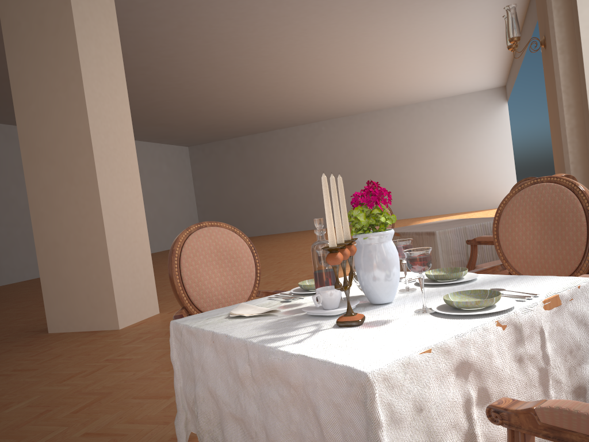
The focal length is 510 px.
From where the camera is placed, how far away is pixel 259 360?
1.02m

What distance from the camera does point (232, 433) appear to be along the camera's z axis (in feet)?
3.80

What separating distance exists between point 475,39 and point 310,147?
29.7 ft

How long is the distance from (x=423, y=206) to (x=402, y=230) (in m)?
15.0

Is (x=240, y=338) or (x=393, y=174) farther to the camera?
(x=393, y=174)

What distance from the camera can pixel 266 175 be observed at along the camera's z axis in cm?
2004

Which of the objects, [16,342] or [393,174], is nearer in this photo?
[16,342]

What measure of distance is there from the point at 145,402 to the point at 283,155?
17.4 meters

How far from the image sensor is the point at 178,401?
139cm

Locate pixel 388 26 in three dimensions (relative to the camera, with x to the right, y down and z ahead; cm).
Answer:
(172, -368, 935)

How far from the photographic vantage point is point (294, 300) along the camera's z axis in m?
1.46

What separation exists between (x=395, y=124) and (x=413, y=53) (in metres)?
6.83

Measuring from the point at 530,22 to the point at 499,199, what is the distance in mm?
8897

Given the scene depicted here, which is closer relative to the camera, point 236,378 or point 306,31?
point 236,378

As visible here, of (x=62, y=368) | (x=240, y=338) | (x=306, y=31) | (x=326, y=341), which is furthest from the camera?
(x=306, y=31)

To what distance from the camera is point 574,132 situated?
3.67 metres

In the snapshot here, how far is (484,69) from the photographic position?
45.9 ft

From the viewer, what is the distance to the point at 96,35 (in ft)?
16.6

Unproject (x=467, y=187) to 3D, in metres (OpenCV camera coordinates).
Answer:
(5.97, -1.37, 17.56)

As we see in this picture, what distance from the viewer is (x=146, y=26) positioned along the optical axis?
25.8 feet

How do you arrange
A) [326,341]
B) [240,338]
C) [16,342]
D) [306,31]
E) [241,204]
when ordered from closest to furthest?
[326,341], [240,338], [16,342], [306,31], [241,204]

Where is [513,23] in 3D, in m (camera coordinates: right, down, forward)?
(1.67, -1.55, 3.89)

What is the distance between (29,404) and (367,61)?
10.3 m
